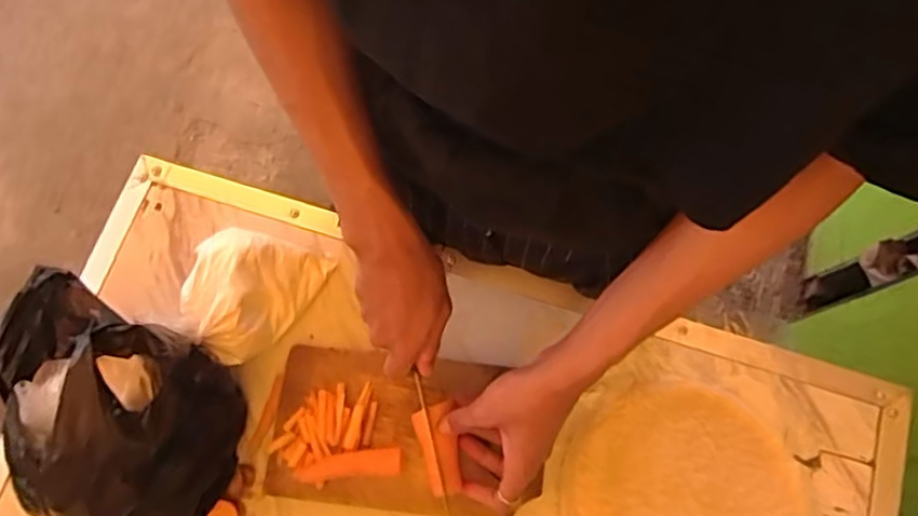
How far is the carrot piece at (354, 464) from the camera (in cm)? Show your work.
Edges: (293, 472), (401, 459)
Actual size ~ 9.4 cm
Apparent size = sqrt((401 - 293)**2 + (472 - 459)**2) = 109 px
Focal length ~ 690 px
Depth = focal length * actual size / apparent size = 690 * 9.4 / 109 = 59.5 cm
